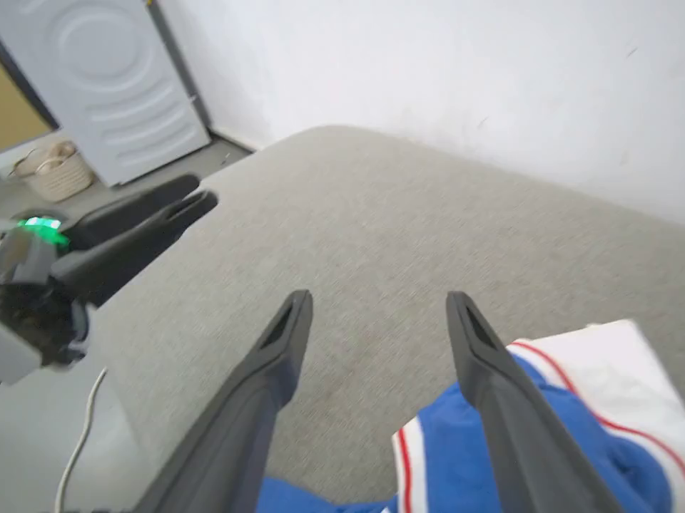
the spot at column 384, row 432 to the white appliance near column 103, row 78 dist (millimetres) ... 1703
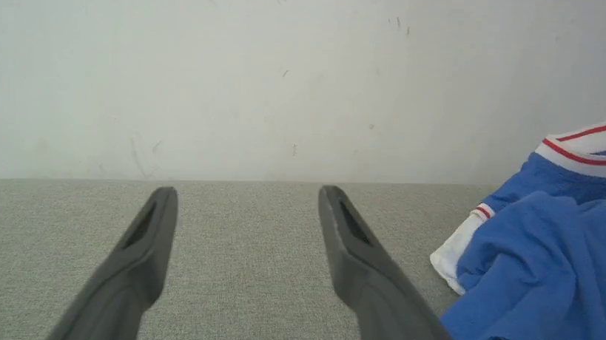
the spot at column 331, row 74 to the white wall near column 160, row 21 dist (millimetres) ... 264
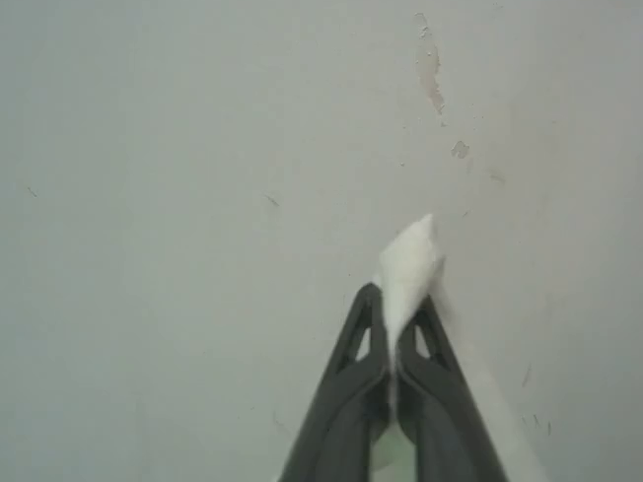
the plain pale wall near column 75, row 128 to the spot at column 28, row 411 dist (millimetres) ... 258
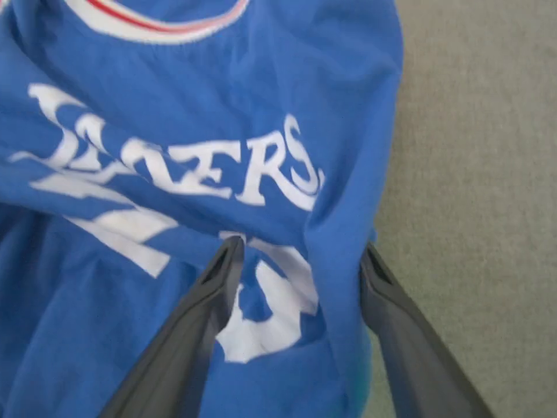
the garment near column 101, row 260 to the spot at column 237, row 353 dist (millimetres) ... 74
